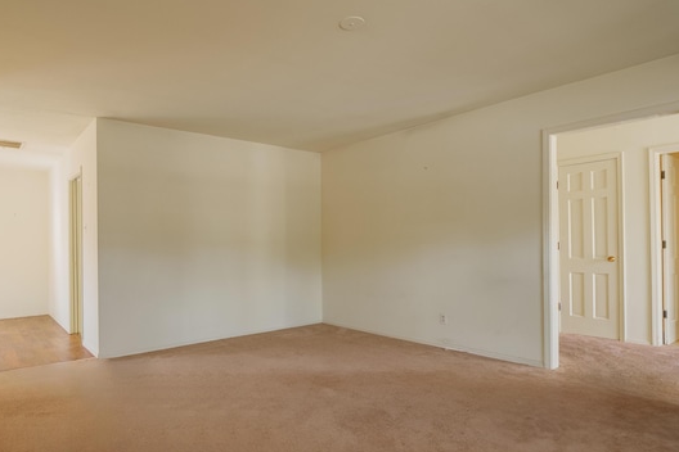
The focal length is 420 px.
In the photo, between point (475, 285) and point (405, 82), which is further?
point (475, 285)

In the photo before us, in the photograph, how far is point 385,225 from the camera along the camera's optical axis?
17.3 ft

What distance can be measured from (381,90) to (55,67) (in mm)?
2549

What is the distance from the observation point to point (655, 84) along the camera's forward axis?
10.9ft

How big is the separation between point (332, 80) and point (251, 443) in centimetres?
273

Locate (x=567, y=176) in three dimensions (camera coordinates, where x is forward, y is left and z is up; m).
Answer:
(5.54, -2.87, 0.62)

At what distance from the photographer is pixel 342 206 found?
5884 mm

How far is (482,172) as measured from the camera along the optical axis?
14.3 ft

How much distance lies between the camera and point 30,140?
16.1ft

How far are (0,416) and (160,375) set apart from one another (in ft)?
3.84

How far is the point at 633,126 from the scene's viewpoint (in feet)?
16.4

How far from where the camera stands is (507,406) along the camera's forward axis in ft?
9.88

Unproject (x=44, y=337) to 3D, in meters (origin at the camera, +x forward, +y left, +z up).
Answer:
(5.13, 3.80, -1.43)

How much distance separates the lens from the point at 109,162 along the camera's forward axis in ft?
14.0

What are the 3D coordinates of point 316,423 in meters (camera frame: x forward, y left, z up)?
(2.69, 0.15, -1.29)

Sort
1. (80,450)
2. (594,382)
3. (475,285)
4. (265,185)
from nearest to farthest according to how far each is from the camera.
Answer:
(80,450), (594,382), (475,285), (265,185)

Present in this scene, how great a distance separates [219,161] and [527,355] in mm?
3997

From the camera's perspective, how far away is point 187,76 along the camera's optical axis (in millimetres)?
3273

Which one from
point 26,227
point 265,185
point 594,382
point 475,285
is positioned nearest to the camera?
point 594,382

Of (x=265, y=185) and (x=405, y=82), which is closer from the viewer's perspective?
(x=405, y=82)

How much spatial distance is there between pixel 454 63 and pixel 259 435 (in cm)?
292

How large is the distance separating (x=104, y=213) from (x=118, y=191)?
0.90 ft

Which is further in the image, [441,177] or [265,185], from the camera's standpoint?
[265,185]
